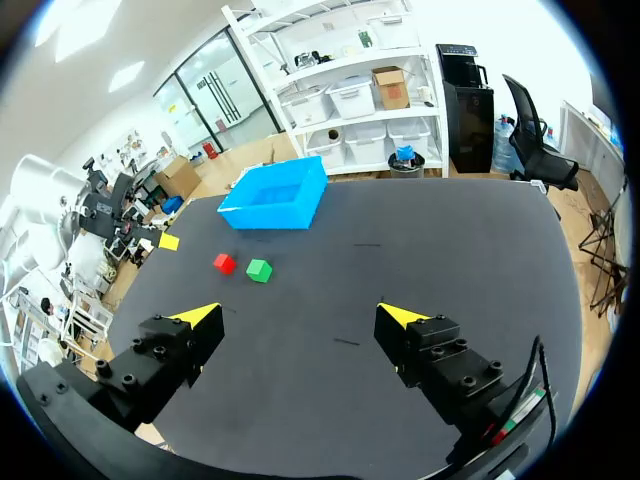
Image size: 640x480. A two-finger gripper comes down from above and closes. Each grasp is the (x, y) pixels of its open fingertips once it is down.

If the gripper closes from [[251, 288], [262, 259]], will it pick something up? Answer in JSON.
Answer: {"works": true}

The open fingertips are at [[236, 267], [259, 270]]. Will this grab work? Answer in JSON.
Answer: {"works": false, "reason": "finger_hits_object"}

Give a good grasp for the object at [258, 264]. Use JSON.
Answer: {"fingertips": [[252, 291], [268, 257]]}

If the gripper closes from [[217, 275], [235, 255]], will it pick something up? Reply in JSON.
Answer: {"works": true}

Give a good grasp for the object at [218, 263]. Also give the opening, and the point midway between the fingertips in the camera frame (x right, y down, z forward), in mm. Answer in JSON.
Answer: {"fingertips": [[218, 275], [235, 256]], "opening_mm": 56, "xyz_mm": [-173, 69, 425]}

